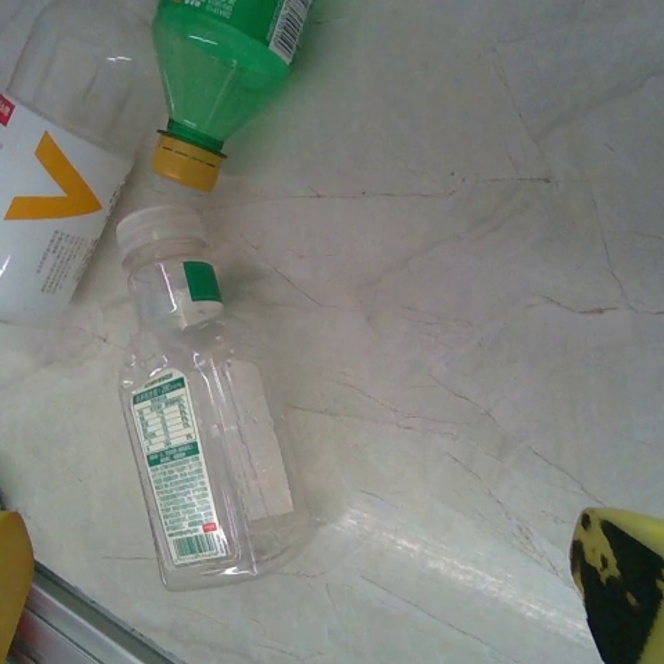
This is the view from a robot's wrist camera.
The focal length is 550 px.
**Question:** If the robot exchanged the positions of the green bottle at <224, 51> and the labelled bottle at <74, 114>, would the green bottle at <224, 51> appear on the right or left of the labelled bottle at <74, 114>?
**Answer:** Left.

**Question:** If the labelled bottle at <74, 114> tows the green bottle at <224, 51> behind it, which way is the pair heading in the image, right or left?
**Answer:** Left.

